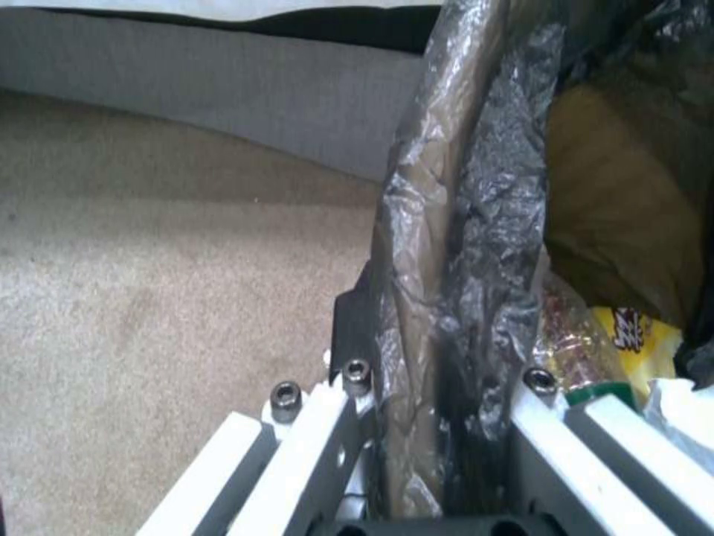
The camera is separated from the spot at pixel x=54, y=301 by 445mm.
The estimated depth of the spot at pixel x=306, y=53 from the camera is 456mm.
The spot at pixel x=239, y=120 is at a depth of 560mm.
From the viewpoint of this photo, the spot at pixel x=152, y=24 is 486mm away.
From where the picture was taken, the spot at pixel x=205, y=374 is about 436mm away.
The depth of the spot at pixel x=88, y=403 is 404mm.
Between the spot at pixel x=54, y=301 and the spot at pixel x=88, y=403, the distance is 119mm.
